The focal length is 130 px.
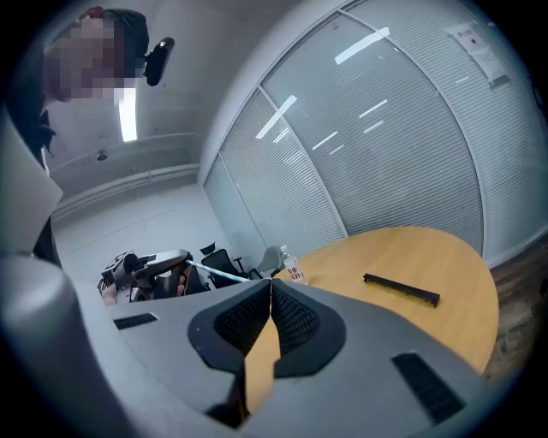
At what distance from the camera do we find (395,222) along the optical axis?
721 mm

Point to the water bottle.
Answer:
(291, 267)

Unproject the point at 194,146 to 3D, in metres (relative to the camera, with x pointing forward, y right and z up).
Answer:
(2.228, -1.640, 1.469)

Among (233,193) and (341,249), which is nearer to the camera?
(341,249)

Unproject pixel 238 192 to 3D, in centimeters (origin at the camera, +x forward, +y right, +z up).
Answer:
(178.4, -51.1, 36.7)

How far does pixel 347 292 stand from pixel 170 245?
2.881 meters

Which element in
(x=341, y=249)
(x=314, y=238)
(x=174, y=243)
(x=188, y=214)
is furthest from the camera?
(x=188, y=214)

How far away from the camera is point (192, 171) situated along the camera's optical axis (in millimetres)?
2378

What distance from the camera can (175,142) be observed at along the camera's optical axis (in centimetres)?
204.2

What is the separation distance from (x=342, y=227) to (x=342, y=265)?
1.632ft

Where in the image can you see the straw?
(217, 272)

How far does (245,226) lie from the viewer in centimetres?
194.8

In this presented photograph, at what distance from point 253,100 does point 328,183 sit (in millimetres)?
1208

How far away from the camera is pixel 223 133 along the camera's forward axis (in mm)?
1567

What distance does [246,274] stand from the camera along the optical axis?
6.851ft

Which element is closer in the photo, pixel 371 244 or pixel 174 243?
pixel 371 244

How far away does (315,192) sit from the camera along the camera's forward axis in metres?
1.067

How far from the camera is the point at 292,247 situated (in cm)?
146.0

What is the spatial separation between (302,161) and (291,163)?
0.379 feet
